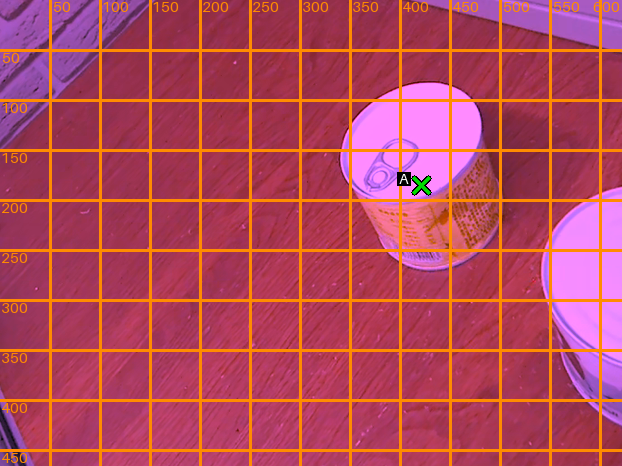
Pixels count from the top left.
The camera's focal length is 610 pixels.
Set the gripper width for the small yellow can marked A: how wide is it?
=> 6.7 cm.
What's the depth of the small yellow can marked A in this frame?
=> 30.2 cm.
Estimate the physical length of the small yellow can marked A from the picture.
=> 9.6 cm.
